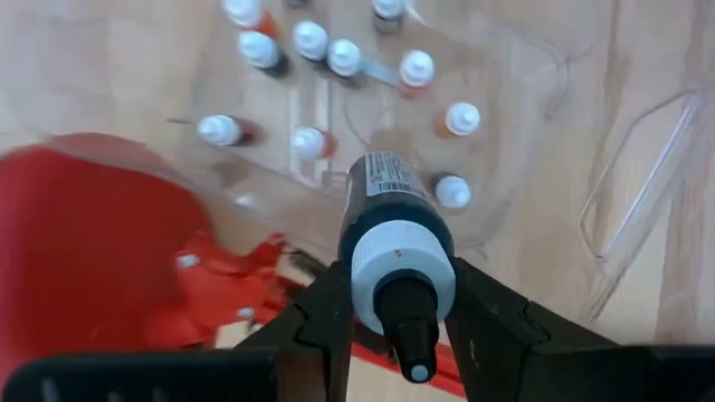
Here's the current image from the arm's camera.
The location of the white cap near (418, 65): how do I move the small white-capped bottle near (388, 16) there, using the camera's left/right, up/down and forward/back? 1.8 cm to the right; 3.2 cm down; 0.3 cm back
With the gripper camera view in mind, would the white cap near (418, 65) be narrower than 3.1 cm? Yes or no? Yes
